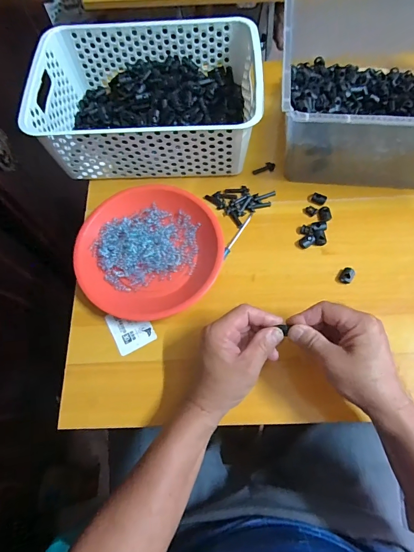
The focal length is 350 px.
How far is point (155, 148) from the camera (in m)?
0.467
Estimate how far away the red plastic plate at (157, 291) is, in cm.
47.8
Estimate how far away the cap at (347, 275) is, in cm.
46.1
